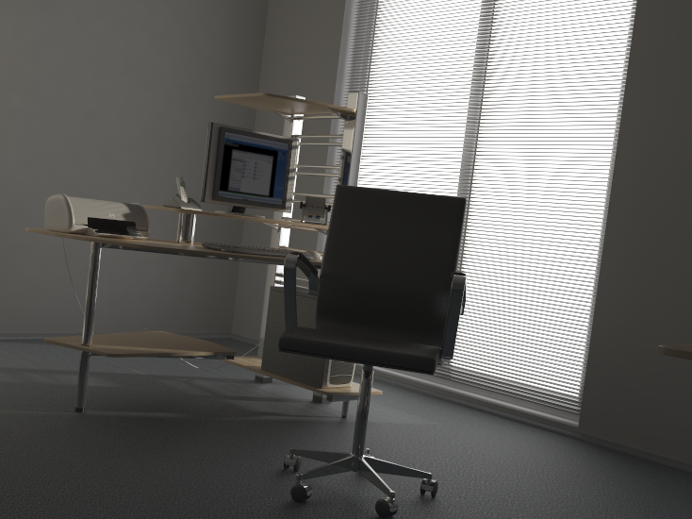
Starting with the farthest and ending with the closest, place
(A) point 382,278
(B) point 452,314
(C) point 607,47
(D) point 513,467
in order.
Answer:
(C) point 607,47 > (D) point 513,467 > (A) point 382,278 > (B) point 452,314

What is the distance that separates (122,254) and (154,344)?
1.92 metres

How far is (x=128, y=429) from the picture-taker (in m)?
3.24

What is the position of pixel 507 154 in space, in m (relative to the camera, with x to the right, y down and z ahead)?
(0.90, -0.59, 4.76)

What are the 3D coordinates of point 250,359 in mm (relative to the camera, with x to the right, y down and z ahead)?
(-512, 532, 4443)

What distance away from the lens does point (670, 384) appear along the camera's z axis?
152 inches

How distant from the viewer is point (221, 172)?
155 inches

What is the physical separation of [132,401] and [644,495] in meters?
2.17

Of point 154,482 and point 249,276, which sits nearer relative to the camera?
point 154,482

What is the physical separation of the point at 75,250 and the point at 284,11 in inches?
88.0

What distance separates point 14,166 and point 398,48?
2.48 meters

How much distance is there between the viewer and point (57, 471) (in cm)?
264

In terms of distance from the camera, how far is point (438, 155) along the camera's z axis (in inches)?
201

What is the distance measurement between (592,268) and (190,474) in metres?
2.47

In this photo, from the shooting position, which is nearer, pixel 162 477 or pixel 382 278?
pixel 162 477

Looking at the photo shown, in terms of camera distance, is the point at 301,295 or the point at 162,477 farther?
the point at 301,295

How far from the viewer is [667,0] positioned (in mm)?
3986

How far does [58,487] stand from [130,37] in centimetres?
354

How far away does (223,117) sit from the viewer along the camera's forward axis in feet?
19.2

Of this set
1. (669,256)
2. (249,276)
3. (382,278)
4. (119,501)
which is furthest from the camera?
(249,276)

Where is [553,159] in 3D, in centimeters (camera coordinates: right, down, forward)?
(111, -54, 456)

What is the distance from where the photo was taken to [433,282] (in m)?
2.98

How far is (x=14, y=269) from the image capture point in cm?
490
